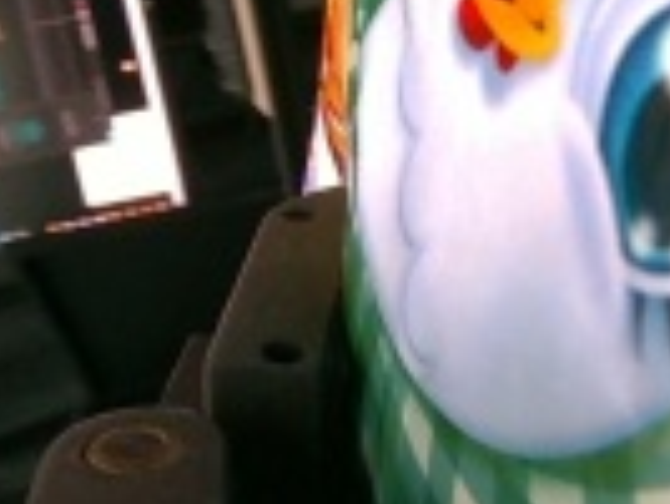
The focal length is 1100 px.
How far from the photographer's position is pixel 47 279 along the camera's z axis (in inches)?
71.57

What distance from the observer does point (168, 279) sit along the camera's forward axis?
1.853 meters

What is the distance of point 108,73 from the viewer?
169.4cm

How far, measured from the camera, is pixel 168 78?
5.617 feet

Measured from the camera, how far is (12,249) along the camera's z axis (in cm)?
173.1

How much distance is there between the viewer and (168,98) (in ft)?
5.590

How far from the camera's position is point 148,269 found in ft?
5.983
